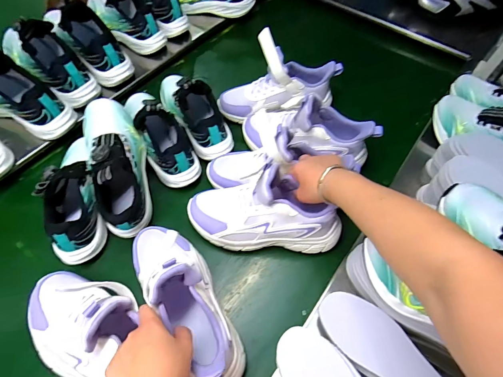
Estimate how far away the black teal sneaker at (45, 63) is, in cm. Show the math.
Edge pixels: (13, 24), (95, 98)
Real span parallel to the image plane ≈ 21.4 cm
Span in the image = √((95 - 13)² + (98 - 24)²) = 110 px
Focal length ≈ 310 px
Depth = focal length × real span / span in the image = 310 × 21.4 / 110 = 60.3 cm
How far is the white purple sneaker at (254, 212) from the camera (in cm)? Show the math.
Edge pixels: (186, 211), (337, 215)
Real span parallel to the image plane ≈ 22.8 cm
Span in the image = √((337 - 186)² + (215 - 211)²) = 151 px
Depth = focal length × real span / span in the image = 310 × 22.8 / 151 = 46.8 cm
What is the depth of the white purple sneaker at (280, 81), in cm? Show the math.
Edge pixels: (259, 33), (341, 73)
Real span parallel to the image plane ≈ 17.5 cm
Span in the image = √((341 - 259)² + (73 - 33)²) = 91 px
Depth = focal length × real span / span in the image = 310 × 17.5 / 91 = 59.6 cm
